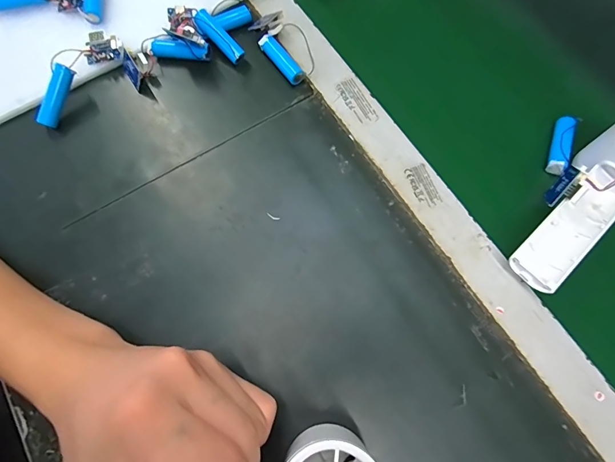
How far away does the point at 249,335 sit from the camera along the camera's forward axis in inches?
10.32

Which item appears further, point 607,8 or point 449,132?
point 607,8

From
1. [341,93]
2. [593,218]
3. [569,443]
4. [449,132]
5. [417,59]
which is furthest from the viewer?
[449,132]

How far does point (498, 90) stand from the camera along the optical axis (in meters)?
0.513

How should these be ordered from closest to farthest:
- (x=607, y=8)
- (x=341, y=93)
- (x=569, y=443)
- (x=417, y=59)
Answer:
(x=569, y=443) → (x=341, y=93) → (x=417, y=59) → (x=607, y=8)

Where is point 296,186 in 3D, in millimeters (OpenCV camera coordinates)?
(-8, -35, 291)

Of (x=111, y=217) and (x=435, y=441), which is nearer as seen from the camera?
(x=435, y=441)

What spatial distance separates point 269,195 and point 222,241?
5.0 cm

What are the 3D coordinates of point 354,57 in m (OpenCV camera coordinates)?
(0.062, -0.225, 0.483)

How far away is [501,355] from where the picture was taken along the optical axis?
9.97 inches

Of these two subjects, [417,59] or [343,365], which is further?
[417,59]

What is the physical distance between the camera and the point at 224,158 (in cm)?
30.3

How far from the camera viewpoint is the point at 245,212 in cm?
28.8

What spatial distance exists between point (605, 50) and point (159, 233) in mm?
1014

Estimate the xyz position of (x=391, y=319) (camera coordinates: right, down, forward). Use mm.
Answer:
(60, 64, 266)

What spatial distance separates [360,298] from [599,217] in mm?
184

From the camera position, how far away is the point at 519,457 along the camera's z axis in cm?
23.4

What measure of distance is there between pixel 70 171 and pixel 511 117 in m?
0.540

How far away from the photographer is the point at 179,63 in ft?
1.121

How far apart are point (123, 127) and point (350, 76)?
0.658 feet

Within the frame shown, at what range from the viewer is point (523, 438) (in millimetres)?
237

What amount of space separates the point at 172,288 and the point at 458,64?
46.7 centimetres

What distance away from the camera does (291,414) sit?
249 millimetres
